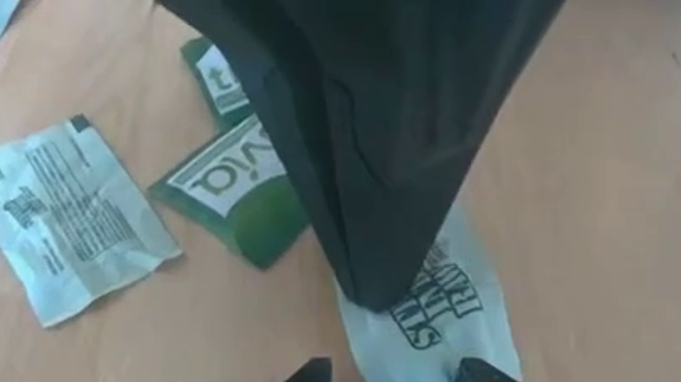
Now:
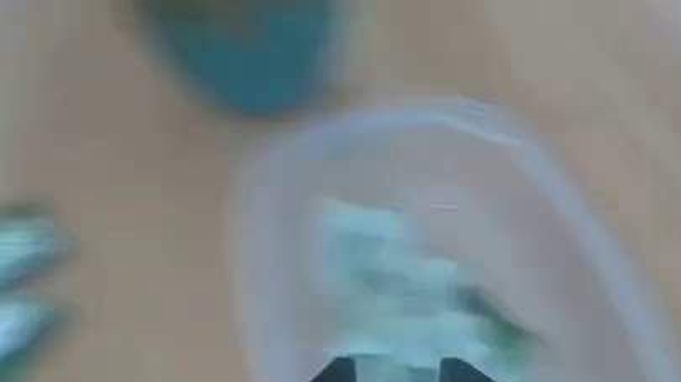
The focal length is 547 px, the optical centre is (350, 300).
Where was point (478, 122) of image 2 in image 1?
out of view
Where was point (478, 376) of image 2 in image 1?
on the gripper
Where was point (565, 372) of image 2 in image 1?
out of view
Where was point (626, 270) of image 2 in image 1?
out of view
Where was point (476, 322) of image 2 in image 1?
out of view
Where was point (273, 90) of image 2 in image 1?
out of view
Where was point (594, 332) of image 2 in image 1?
out of view
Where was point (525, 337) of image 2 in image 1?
out of view
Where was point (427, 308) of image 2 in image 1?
out of view
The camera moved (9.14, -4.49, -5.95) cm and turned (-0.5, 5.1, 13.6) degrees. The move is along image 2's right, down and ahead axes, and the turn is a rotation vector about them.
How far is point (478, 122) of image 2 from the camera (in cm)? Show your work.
Match in image 1: out of view, so can't triangulate
Depth ≈ 24.4 cm
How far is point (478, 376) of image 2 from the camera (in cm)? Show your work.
Match in image 1: it moves with the camera, so can't triangulate
Depth ≈ 9.6 cm
